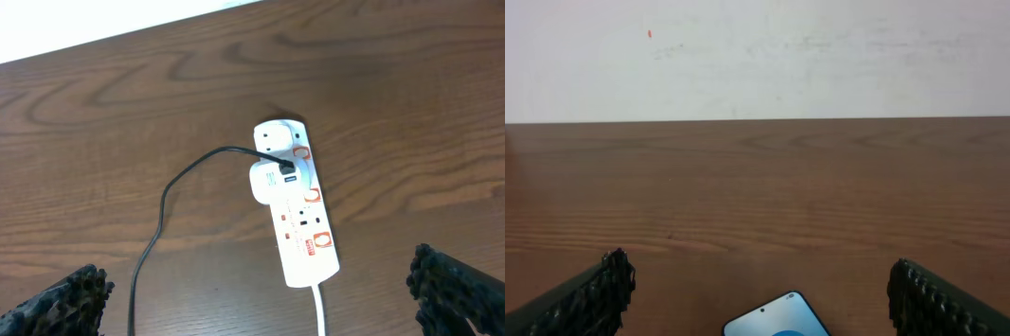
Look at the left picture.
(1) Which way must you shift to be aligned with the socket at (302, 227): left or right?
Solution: Should be right.
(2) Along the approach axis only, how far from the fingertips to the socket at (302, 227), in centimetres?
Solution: Still 23.4 cm.
